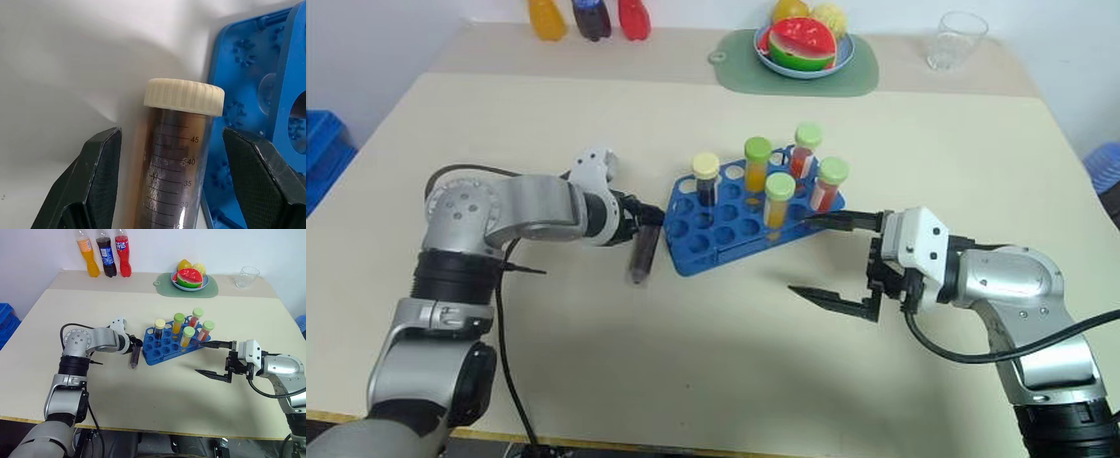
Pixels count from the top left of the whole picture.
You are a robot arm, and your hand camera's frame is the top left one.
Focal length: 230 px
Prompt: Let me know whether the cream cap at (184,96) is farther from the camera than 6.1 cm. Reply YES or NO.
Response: YES

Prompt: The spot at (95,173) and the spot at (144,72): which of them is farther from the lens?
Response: spot at (144,72)

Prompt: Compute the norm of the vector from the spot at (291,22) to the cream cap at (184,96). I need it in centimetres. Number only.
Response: 6.0

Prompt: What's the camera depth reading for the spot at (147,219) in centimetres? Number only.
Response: 10.1

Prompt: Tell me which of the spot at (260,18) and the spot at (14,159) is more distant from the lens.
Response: spot at (260,18)

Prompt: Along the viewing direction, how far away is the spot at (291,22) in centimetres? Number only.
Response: 10.0

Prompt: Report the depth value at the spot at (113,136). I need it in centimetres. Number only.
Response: 9.8

